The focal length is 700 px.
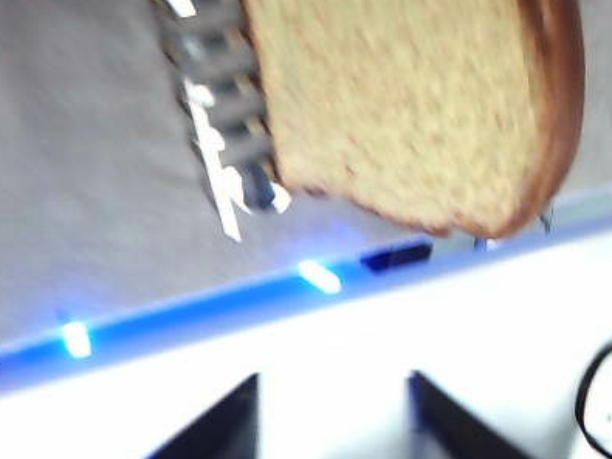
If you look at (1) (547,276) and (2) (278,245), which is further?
(1) (547,276)

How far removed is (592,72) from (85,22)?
26.2cm

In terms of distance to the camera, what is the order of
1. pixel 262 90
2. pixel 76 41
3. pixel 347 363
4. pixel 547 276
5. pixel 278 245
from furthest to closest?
pixel 547 276, pixel 347 363, pixel 278 245, pixel 262 90, pixel 76 41

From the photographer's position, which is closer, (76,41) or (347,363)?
(76,41)

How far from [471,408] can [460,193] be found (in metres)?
0.244

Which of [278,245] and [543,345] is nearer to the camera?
[278,245]

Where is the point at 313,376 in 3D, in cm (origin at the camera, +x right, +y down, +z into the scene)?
(0.4, 7.8, 37.0)

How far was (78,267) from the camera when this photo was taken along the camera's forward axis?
0.966 feet

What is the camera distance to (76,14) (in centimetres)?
26.4

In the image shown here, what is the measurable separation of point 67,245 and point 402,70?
15.2 cm

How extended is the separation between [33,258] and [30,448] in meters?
0.091

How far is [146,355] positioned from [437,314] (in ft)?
0.540

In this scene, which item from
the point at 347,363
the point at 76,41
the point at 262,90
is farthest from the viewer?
the point at 347,363

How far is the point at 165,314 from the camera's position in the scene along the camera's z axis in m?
0.322

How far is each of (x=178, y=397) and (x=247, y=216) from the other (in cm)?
9.5

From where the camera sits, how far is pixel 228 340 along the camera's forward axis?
1.114ft

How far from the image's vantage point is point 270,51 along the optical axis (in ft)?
0.939

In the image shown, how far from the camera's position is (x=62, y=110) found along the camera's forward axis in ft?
0.893

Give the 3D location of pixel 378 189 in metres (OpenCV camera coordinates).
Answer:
(0.027, -0.015, 0.264)

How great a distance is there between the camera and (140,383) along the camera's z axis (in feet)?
1.071

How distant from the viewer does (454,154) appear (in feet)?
0.741

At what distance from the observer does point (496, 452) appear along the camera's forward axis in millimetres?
95

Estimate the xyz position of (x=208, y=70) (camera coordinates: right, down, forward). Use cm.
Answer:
(-4.0, -6.5, 29.1)
